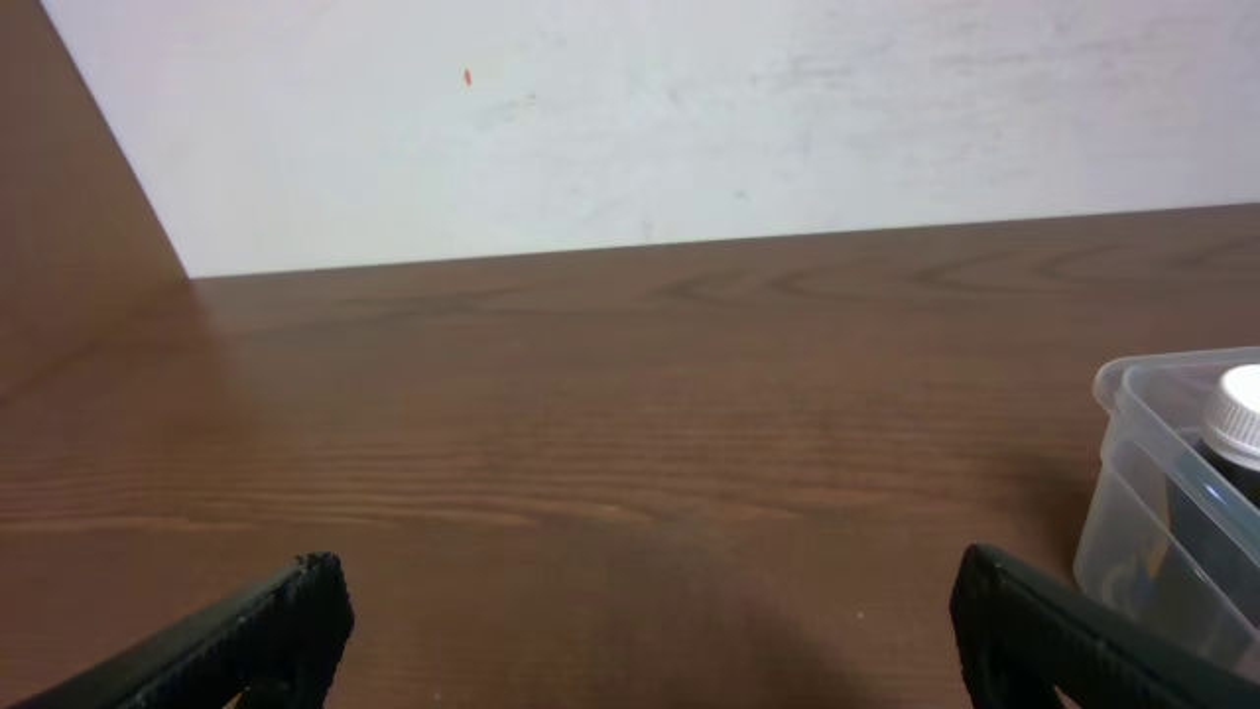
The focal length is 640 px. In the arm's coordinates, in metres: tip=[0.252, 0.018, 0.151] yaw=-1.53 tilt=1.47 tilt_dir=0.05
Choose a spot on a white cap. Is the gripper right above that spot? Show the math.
White cap: pixel (1231, 414)
Going straight down, the gripper lands: below the picture
Error right in the picture ≈ 0.181 m
Error up in the picture ≈ 0.093 m
Picture right, in the arm's axes = (cos(yaw), sin(yaw)) = (cos(-1.53), sin(-1.53)) = (0.041, -0.999)
Picture up, in the arm's axes = (-sin(yaw), cos(yaw)) = (0.999, 0.041)
Move = error right × picture right + error up × picture up = 0.181 × (0.041, -0.999) + 0.093 × (0.999, 0.041) = (0.100, -0.177) m
New position = tip + move = (0.252, 0.018) + (0.100, -0.177) = (0.352, -0.159) m
Distance to move = √(0.100² + (-0.177)²) = 0.203 m
Lined up (within 0.02 m)? 0.203 ≥ 0.02, so no
